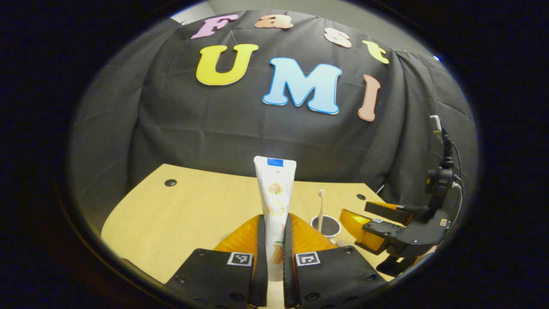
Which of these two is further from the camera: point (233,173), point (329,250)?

point (233,173)

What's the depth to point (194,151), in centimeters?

75.3

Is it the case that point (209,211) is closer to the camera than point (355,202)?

yes

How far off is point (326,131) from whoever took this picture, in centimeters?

73.6

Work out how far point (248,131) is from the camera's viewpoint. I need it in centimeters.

73.2

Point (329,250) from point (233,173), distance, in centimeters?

80.5

